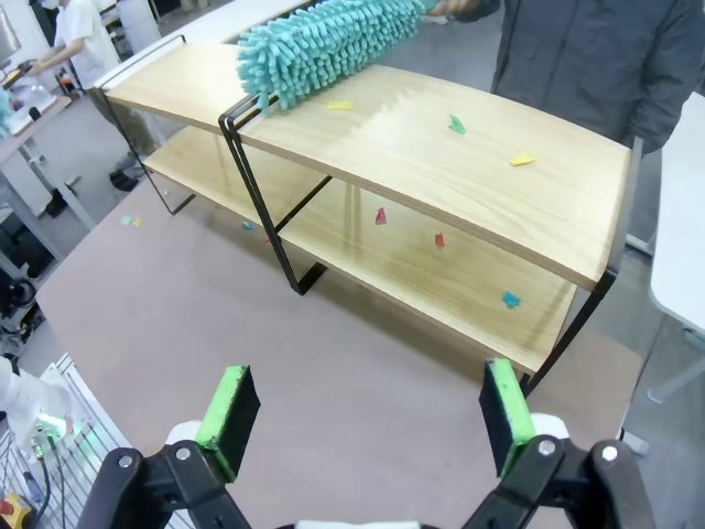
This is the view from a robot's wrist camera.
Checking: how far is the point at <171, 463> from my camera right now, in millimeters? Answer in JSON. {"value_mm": 85}
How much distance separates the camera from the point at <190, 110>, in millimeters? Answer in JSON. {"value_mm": 475}
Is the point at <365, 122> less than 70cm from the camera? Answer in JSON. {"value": true}
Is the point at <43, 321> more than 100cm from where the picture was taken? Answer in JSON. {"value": true}
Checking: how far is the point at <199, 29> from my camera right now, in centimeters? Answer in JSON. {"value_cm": 150.6}
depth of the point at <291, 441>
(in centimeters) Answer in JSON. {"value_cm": 54.8}
